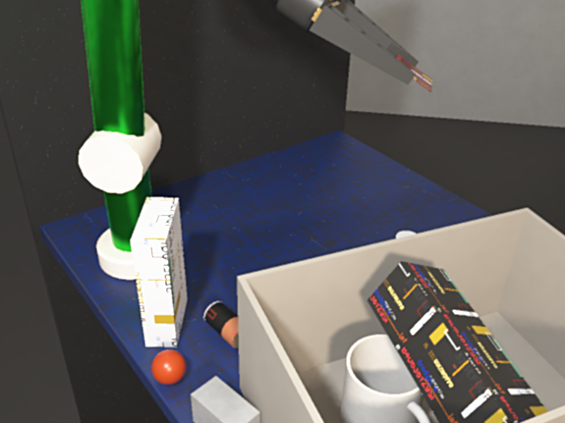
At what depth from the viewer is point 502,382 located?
54.0cm

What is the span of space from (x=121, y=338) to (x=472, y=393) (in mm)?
450

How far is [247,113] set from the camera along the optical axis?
1.130 m

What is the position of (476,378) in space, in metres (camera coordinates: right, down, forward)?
(0.171, 0.148, 0.527)

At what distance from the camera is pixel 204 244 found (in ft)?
3.109

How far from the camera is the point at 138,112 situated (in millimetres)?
768

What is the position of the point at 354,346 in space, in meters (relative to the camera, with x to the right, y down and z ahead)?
(0.076, 0.144, 0.634)

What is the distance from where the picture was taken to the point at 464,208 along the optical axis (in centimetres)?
105.3

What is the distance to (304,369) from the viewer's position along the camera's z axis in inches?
28.79

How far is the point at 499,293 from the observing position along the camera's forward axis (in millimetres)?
807

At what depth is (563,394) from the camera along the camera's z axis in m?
0.709

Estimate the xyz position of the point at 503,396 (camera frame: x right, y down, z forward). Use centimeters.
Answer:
(19.4, 16.3, 52.1)

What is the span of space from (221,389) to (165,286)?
13.9 centimetres

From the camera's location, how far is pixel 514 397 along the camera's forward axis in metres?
0.530
